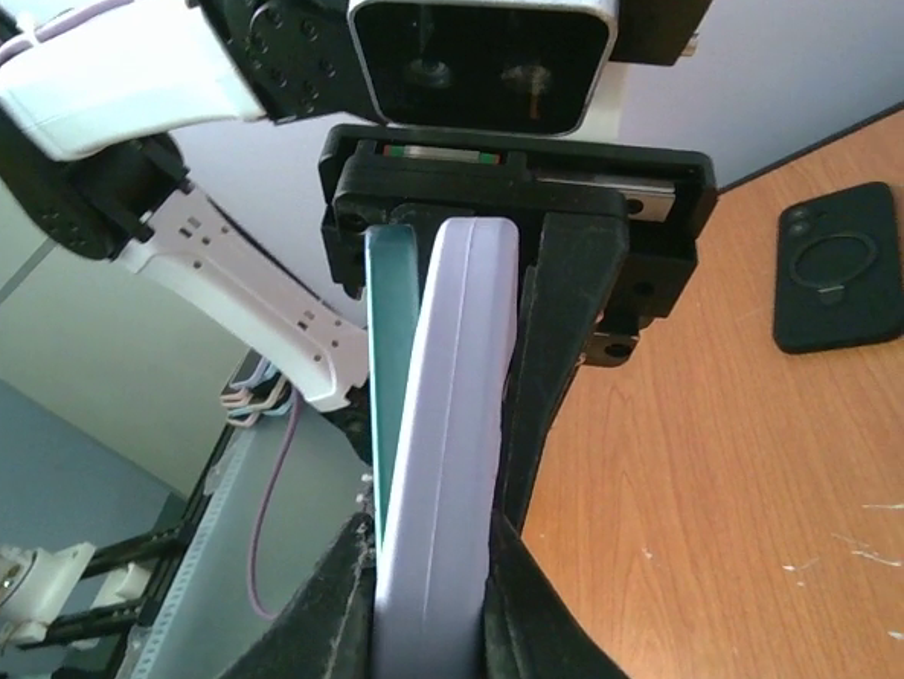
The distance separating the black case at (837, 269) from the fingertips is 44.5 cm.
